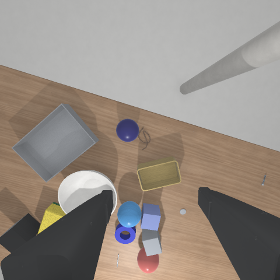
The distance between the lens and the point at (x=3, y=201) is 44 cm.
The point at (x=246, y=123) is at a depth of 133 cm.
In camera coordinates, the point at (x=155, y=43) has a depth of 122 cm.
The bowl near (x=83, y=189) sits 43 cm from the camera.
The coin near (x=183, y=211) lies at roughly 44 cm from the camera.
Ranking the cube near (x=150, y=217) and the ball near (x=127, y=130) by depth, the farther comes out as the cube.
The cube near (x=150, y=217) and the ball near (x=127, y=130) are 24 cm apart.
